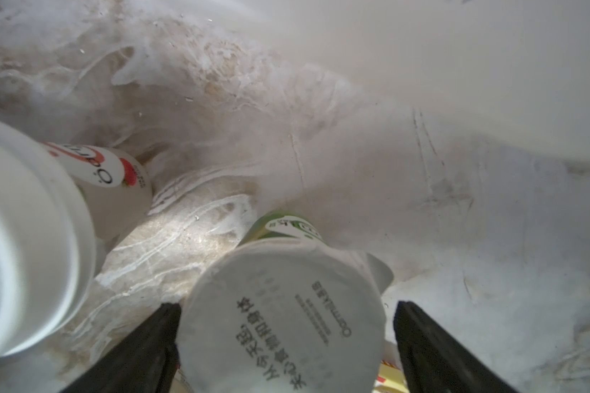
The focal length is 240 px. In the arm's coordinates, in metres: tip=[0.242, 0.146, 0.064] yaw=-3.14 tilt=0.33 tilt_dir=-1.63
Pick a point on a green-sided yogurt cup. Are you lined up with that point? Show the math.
Green-sided yogurt cup: pixel (278, 331)
Spot straight below the gripper: (291, 315)
Gap right in the picture ≈ -0.005 m
Gap up in the picture ≈ 0.004 m
Picture right, in the arm's axes = (cos(yaw), sin(yaw)) = (cos(-3.14), sin(-3.14)) = (-1.000, -0.002)
Picture up, in the arm's axes = (-sin(yaw), cos(yaw)) = (0.002, -1.000)
Move = gap right · picture right + gap up · picture up = -0.005 · (-1.000, -0.002) + 0.004 · (0.002, -1.000) = (0.005, -0.004) m
Target = tip + move = (0.242, 0.146) + (0.005, -0.004) = (0.247, 0.142) m
Length of the move = √(0.005² + (-0.004)²) = 0.006 m
Lined up (within 0.02 m)? 0.006 < 0.02, so yes
